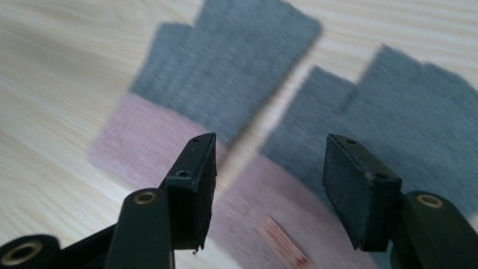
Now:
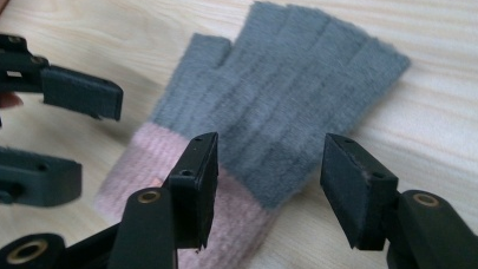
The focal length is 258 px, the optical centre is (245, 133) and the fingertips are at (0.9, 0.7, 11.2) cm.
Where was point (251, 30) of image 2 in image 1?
[206, 9]
